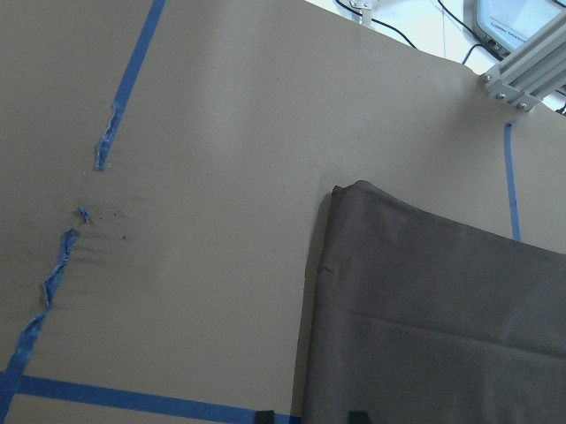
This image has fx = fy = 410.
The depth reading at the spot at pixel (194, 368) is 10.7 inches.
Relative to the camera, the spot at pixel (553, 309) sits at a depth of 16.0 inches.
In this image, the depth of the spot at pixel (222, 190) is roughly 12.8 inches.
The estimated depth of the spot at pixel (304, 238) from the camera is 13.2 inches.
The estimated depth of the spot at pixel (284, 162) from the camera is 14.0 inches.
